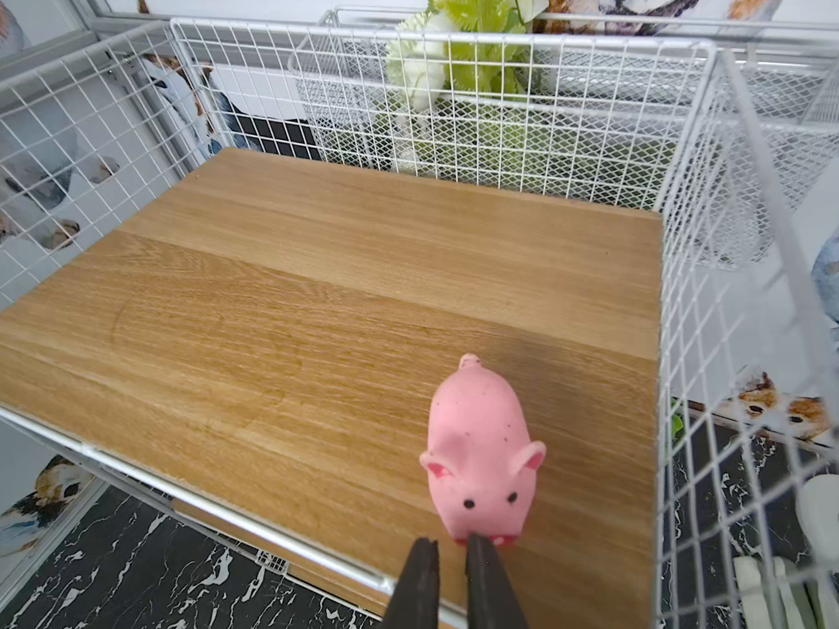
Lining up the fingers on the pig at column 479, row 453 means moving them 6 millimeters to the right and 22 millimeters up.
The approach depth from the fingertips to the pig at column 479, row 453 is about 10 millimeters.
